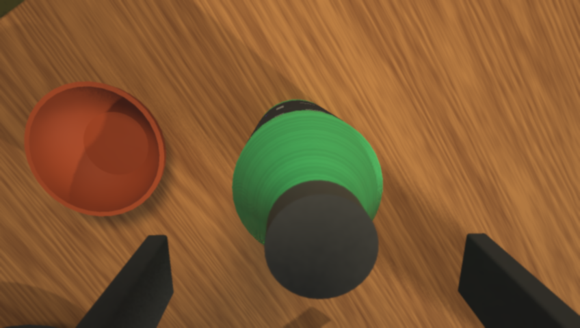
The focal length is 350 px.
> For a student exercise: find the displacement, in the gripper frame, from the fingertips to the bowl @ [95, 148]. [mm] A rough figure will do. Number only. Count right and up and forward as positive.
-148, 6, 140
> For a student exercise: find the displacement, in the gripper frame, from the fingertips to the bottle. [mm] A rough figure will do. Number only. Use signs: + is right and up and forward.
-4, 29, -22
> What distance lies between the surface at [345, 295] and the tips of the gripper? [mm] A rough figure will do. Number only.
187
> how far sideways is the surface at [468, 61] from the tool tip
[mm] A rough figure will do. Number only. Use signs: + is right.
118
> Distance of the surface at [179, 156] from the gripper fingertips? [mm] A rough figure will do. Number only.
170
> Along the direction of approach, how far does the surface at [468, 61] lie ahead of the tips? [mm] A rough figure will do. Number only.
151
